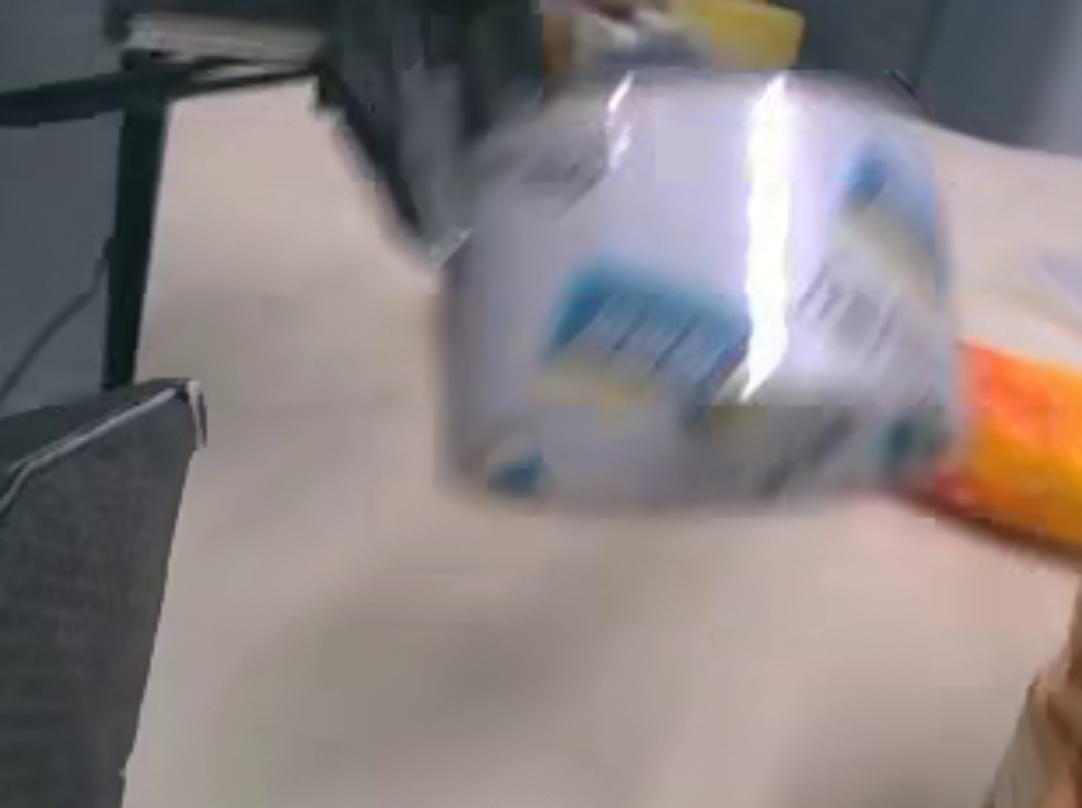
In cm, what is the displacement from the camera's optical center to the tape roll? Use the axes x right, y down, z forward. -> (1.4, -0.6, 18.4)
